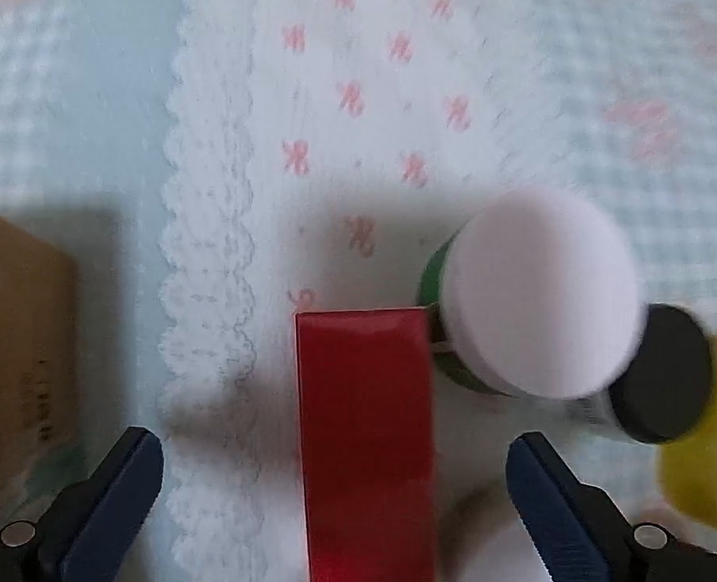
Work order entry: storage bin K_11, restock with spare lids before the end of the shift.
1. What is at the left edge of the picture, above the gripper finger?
A brown box-like object
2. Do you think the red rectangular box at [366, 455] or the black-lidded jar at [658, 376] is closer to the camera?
the red rectangular box
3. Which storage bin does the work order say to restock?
The work order says to restock storage bin K_11.
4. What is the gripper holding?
Nothing; its jaws are open
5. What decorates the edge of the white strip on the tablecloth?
A scalloped, lace-like pattern runs along its edge.
